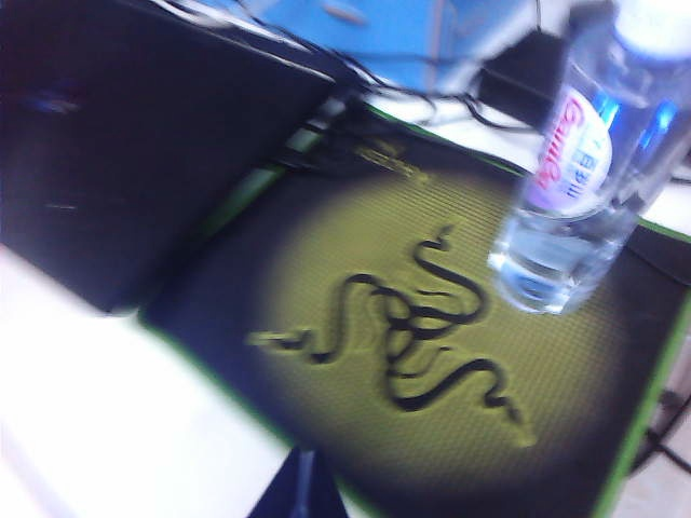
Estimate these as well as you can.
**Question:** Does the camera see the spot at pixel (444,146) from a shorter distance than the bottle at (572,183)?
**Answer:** Nope.

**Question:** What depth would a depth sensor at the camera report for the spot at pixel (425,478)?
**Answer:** 24.4 cm.

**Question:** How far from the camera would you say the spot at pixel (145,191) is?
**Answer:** 33.5 cm.

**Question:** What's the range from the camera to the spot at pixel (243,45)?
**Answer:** 42.2 cm.

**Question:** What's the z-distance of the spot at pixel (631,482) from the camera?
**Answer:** 29.6 cm.

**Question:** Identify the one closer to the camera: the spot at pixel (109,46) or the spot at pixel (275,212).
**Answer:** The spot at pixel (275,212).

